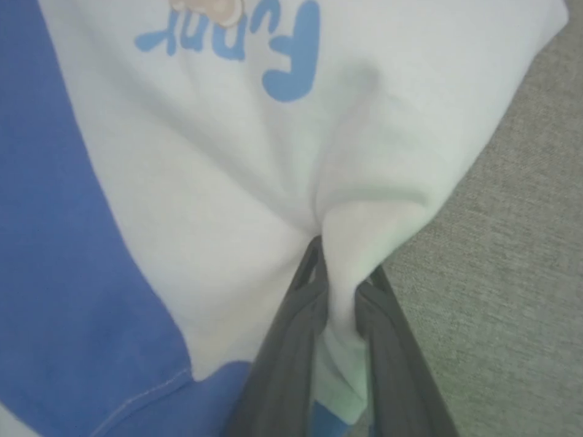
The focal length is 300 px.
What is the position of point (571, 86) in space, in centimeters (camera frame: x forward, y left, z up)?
(9.7, -10.3, 4.9)

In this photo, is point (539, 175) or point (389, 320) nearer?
point (389, 320)

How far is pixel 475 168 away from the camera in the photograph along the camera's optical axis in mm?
95

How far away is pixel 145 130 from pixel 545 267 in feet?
0.458

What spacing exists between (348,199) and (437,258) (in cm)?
3.4

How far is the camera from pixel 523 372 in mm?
84

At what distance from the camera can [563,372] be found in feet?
0.273

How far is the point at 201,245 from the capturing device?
102mm

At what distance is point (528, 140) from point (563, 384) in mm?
80

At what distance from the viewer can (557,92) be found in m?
0.097

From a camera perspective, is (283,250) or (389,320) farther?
(283,250)

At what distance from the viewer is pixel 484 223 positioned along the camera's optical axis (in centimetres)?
9.2

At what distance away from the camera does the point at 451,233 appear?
0.091m

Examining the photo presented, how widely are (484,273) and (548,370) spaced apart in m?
0.036

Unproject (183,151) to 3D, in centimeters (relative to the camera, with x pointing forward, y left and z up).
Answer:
(10.3, 3.5, 2.2)

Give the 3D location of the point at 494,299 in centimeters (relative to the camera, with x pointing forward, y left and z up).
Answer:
(8.8, -6.3, -2.6)

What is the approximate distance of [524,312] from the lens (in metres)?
0.087

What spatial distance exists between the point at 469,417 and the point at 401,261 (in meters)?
0.050

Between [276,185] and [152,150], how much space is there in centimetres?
4.4

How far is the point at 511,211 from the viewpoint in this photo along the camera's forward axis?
3.60 inches

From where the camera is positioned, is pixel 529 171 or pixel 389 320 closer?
pixel 389 320
